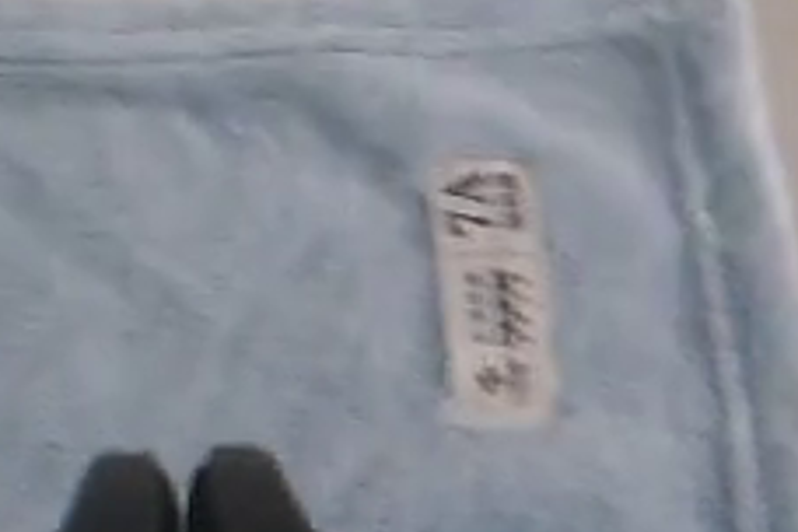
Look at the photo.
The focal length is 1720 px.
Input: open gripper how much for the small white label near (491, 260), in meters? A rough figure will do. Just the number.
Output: 0.02
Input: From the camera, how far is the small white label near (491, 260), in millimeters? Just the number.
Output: 354
